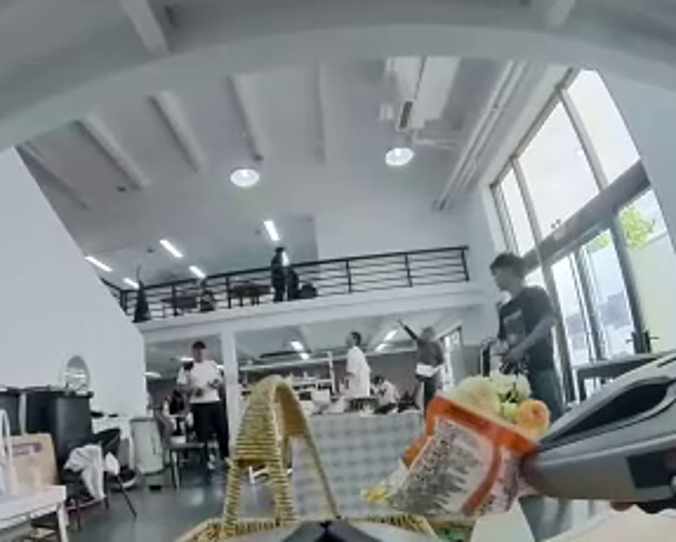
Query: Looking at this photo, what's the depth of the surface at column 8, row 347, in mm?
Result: Roughly 2101 mm.
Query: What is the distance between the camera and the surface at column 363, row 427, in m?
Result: Roughly 1.515 m.
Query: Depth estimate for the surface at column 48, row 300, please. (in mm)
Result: Roughly 2815 mm.
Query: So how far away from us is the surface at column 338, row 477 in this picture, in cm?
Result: Roughly 143.3 cm.
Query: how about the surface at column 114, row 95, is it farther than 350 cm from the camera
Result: Nope.
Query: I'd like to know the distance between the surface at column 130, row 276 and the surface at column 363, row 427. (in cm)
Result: Roughly 682.4 cm.
